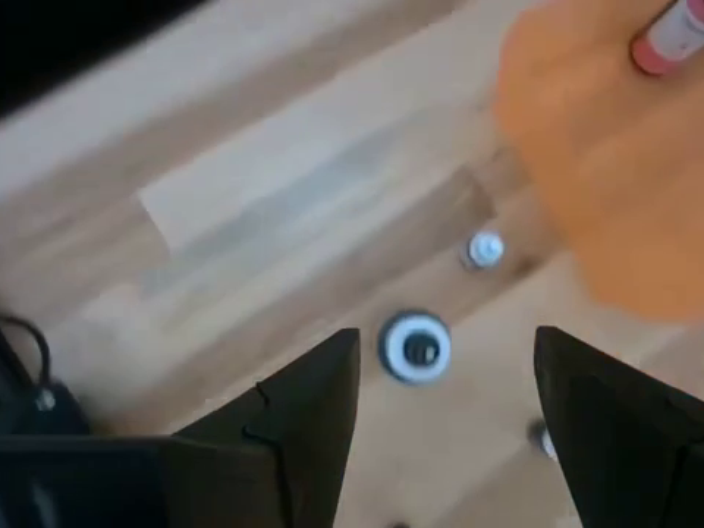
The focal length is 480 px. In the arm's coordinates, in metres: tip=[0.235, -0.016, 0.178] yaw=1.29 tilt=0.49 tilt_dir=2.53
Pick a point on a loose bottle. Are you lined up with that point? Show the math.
Loose bottle: pixel (415, 348)
Going straight down, the gripper lands at: (395, 338)
Offset right in the image ≈ 0.007 m
Offset up in the image ≈ -0.004 m
Image right, in the arm's axes = (cos(yaw), sin(yaw)) = (cos(1.29), sin(1.29)) = (0.277, 0.961)
Image up, in the arm's axes = (-sin(yaw), cos(yaw)) = (-0.961, 0.277)
Move = offset right × image right + offset up × image up = 0.007 × (0.277, 0.961) + (-0.004) × (-0.961, 0.277) = (0.006, 0.006) m
New position = tip + move = (0.235, -0.016) + (0.006, 0.006) = (0.241, -0.010) m
Length of the move = √(0.006² + 0.006²) = 0.008 m
Lined up (within 0.02 m)? 0.008 < 0.02, so yes
